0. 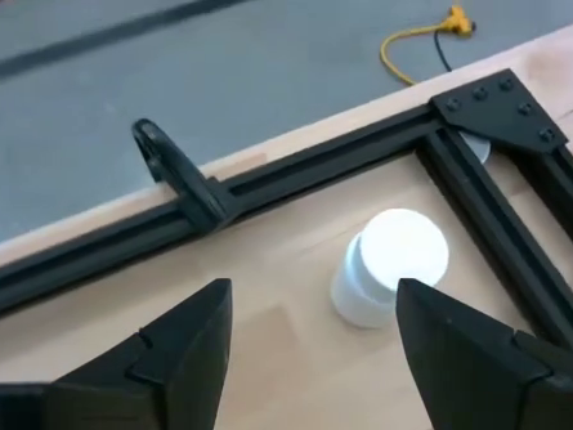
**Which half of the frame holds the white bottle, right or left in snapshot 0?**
right

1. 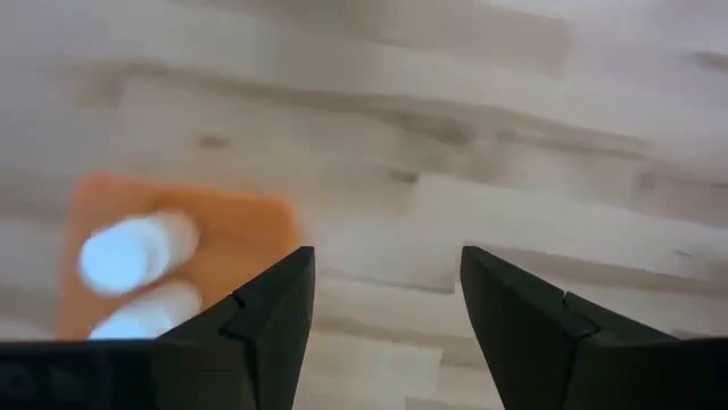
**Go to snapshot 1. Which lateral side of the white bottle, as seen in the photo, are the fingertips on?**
right

